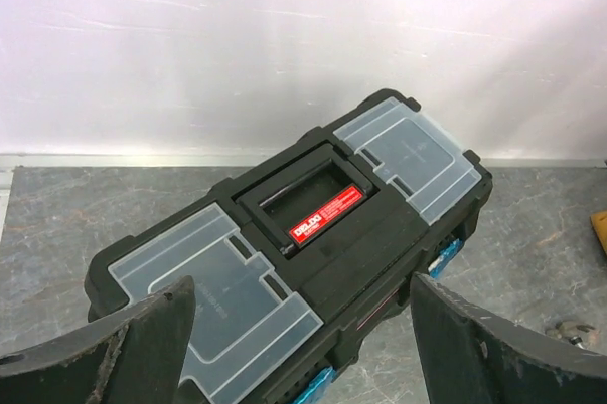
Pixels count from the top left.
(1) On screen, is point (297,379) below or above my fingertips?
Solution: below
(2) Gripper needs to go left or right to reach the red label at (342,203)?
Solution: right
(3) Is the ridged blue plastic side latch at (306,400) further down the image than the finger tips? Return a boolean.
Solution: true
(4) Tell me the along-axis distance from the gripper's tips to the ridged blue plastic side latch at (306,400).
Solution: 3.3 centimeters
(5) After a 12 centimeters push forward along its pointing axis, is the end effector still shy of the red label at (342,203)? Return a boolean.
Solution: true
